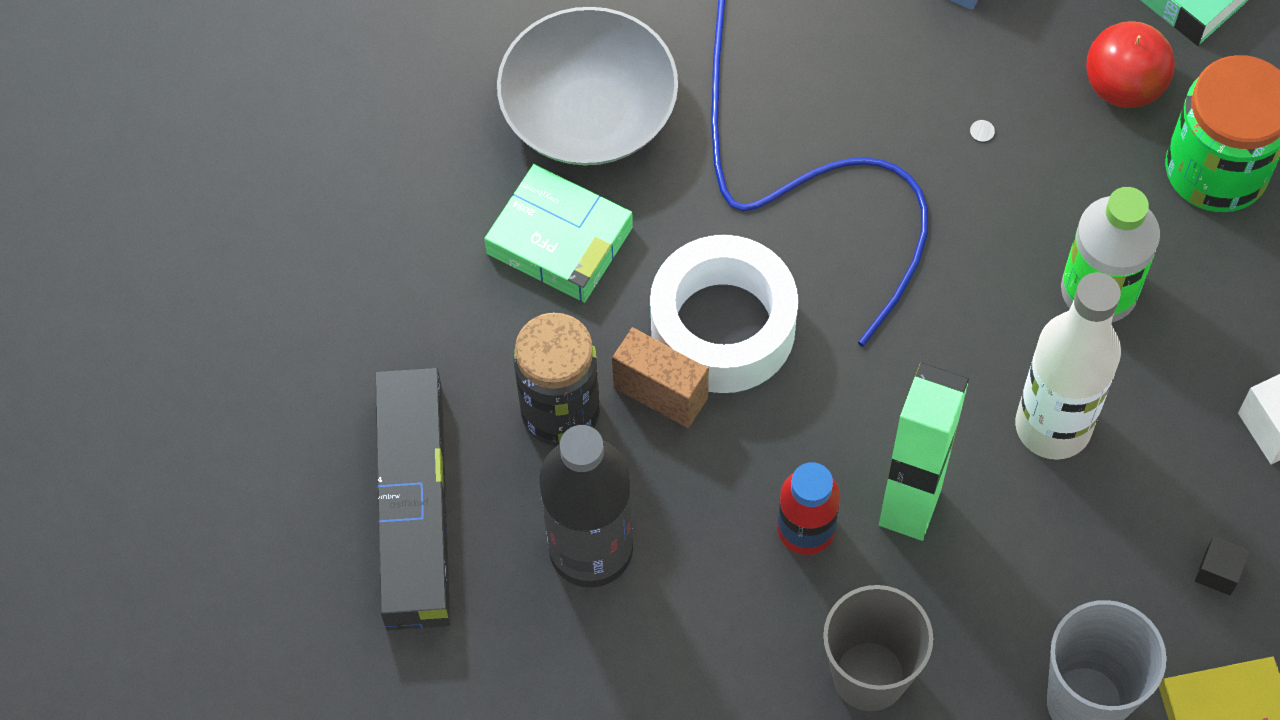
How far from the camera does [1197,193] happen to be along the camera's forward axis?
2013mm

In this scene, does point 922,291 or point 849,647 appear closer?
point 849,647

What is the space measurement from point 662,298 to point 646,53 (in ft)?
0.78

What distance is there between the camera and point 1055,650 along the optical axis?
1782 millimetres

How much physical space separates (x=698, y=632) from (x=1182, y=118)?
1.823 ft

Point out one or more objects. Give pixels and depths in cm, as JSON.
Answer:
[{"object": "jar", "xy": [1227, 135], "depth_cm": 193.2}]

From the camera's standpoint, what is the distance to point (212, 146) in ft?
6.80

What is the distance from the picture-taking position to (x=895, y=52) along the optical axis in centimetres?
210.1

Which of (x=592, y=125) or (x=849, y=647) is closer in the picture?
(x=849, y=647)

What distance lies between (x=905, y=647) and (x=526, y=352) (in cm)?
35.3

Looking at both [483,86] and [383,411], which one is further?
[483,86]

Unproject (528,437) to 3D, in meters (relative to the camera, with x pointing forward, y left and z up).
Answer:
(1.959, 0.087, -0.060)

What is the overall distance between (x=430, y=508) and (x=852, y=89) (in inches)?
20.14

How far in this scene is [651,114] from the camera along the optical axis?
206.2cm

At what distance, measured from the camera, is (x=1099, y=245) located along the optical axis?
6.239ft

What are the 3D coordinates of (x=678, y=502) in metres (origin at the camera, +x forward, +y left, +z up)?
(1.935, -0.030, -0.110)

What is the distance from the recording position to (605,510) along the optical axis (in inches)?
70.00

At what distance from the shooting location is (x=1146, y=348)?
1983 millimetres
